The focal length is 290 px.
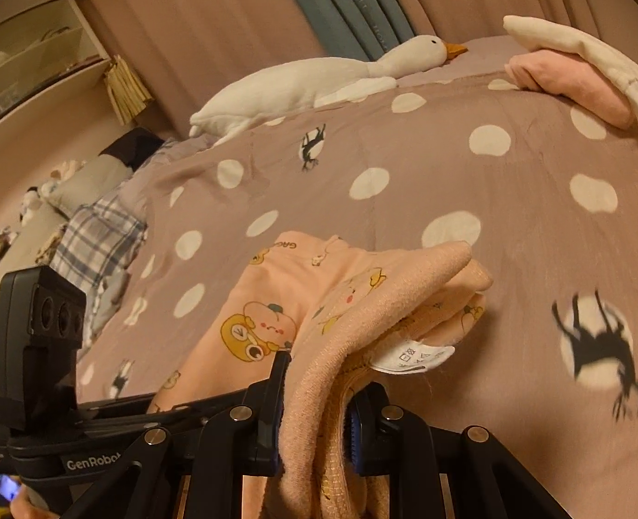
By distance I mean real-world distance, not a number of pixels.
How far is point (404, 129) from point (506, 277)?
0.321 meters

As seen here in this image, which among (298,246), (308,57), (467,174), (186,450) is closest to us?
(186,450)

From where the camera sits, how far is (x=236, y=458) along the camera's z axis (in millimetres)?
60

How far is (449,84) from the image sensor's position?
444 mm

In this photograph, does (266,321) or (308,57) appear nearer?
(266,321)

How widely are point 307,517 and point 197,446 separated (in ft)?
0.150

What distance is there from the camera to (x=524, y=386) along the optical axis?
136 millimetres

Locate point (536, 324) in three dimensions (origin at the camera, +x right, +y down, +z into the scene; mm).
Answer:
(159, 43, 160)

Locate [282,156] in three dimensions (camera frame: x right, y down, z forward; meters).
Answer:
(-0.074, -0.217, 0.569)

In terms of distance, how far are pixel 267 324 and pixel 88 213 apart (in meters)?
1.094

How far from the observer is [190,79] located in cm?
120.5

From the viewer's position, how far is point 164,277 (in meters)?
0.551

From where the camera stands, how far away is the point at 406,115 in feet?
1.424

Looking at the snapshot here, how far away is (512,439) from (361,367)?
12.2 cm

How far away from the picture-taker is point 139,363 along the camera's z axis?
1.219 feet

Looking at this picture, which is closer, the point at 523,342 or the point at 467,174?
the point at 523,342

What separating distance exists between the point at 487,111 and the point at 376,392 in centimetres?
46.6

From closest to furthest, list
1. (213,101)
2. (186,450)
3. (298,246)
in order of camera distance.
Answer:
(186,450), (298,246), (213,101)

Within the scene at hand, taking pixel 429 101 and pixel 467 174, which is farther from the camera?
pixel 429 101

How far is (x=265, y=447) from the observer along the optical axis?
0.218ft

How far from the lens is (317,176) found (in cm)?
50.6

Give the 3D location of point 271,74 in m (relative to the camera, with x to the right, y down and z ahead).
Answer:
(-0.120, -0.490, 0.632)

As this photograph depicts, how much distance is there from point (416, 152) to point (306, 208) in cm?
20.1
